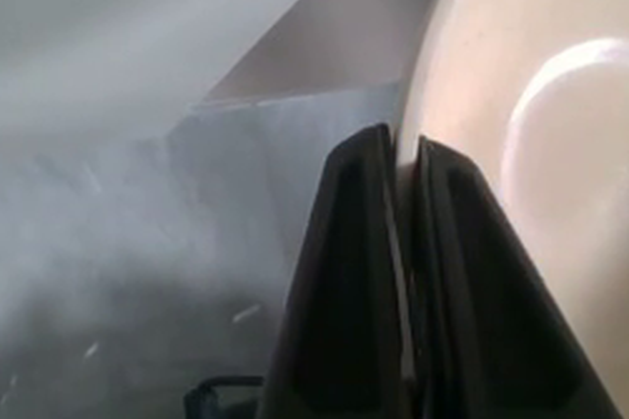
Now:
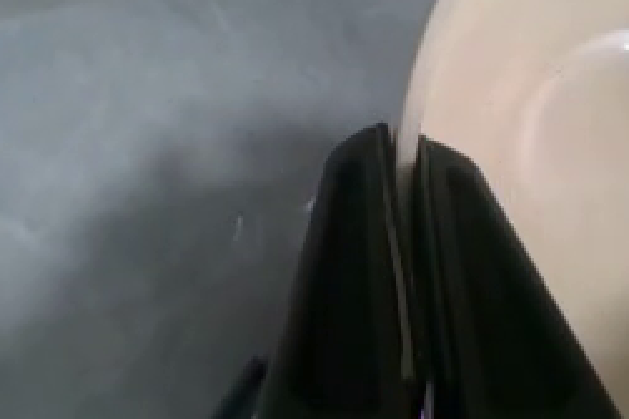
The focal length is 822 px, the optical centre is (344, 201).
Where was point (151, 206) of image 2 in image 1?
[18, 350]
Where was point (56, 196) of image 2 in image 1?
out of view
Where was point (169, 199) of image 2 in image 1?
[36, 343]
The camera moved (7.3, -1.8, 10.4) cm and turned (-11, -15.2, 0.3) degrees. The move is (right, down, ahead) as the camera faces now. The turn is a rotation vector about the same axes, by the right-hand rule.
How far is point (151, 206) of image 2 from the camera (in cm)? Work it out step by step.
Same point in image 1: (18, 350)
Lens distortion: small
Without the rotation = (18, 350) rotated by (11, 15.2, -0.3) degrees = (255, 186)
Parallax in x = 255 − 151 = 104 px
Pixels from centre = 255 − 344 = -89 px
Depth = (focal length × move right − pixels from centre × move ahead) ÷ parallax = (822 × 7.3 − (-89) × 10.4) ÷ 104 = (6000.6 − (-925.6)) ÷ 104 = 6926.2 ÷ 104 = 66.6 cm
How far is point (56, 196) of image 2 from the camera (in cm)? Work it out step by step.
Same point in image 1: out of view, so can't triangulate
Estimated depth ≈ 66.2 cm
